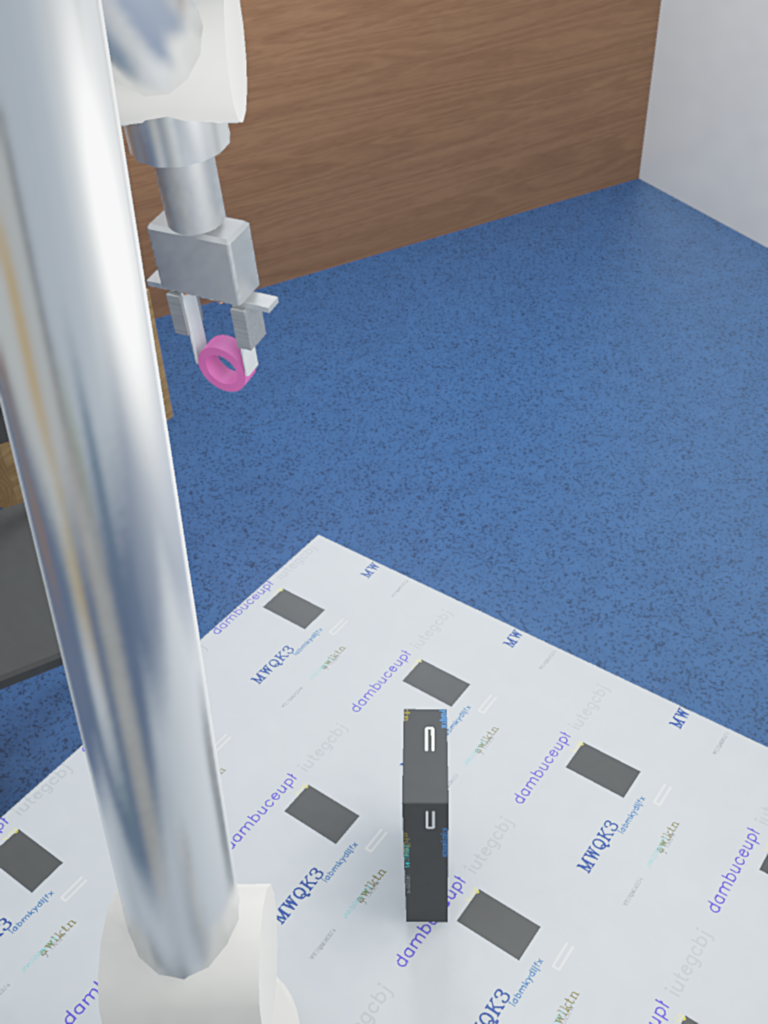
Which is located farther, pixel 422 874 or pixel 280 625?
pixel 280 625

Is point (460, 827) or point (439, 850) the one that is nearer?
point (439, 850)

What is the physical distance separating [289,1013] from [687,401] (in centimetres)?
242.8

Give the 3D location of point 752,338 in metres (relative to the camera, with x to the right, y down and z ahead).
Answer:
(1.100, -0.518, 3.232)

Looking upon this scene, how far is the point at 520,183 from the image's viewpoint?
3850 millimetres

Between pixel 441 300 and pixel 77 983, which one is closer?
pixel 77 983

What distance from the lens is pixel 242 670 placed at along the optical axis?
3.882ft

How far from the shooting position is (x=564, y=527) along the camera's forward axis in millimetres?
2616

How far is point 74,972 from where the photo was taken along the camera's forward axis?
3.048 ft

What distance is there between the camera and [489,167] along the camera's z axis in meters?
3.744

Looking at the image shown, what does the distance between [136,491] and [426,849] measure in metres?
0.471

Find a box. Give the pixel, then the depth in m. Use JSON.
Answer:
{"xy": [425, 814], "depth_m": 0.846}

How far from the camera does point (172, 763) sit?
2.055 feet

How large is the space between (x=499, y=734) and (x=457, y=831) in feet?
0.402

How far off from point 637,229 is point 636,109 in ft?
1.590

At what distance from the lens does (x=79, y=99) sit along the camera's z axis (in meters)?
0.443

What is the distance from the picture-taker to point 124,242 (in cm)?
48.7

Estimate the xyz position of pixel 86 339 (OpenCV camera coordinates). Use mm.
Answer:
(-134, -78, 487)
